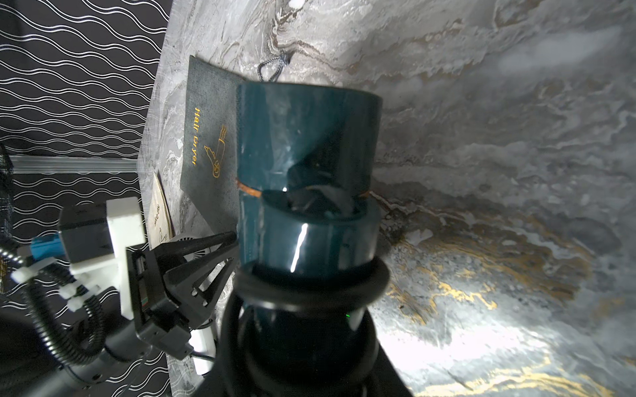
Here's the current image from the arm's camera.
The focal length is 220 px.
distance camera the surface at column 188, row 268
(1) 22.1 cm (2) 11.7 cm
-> (1) 22.1 cm
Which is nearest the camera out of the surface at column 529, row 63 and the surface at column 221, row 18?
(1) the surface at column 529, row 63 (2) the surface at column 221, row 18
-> (1) the surface at column 529, row 63
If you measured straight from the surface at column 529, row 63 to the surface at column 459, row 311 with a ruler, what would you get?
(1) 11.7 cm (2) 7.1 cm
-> (1) 11.7 cm
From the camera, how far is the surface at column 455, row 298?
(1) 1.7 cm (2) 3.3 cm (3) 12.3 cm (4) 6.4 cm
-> (3) 12.3 cm
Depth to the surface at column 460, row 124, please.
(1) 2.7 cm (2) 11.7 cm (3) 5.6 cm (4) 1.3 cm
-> (2) 11.7 cm
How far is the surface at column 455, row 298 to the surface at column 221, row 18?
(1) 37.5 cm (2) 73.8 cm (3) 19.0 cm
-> (1) 37.5 cm
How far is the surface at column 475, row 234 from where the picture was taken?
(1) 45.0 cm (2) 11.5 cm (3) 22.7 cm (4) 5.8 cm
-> (2) 11.5 cm
